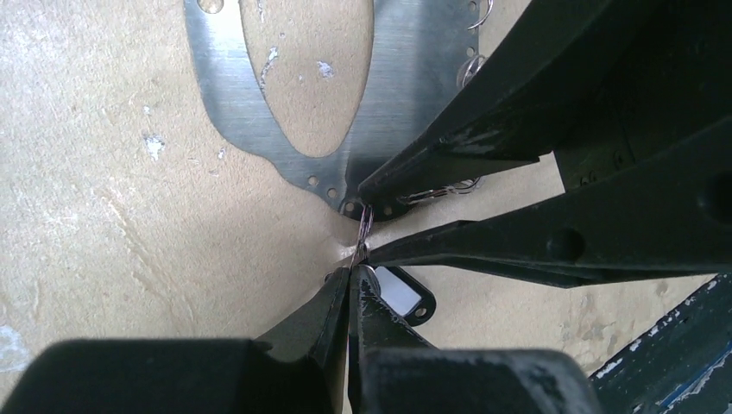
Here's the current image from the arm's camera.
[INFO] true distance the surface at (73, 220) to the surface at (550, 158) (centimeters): 21.7
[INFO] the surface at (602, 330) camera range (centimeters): 24.0
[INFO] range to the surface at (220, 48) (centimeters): 13.5
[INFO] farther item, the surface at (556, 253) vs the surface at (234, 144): surface at (234, 144)
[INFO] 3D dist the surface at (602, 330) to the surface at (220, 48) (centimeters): 26.9
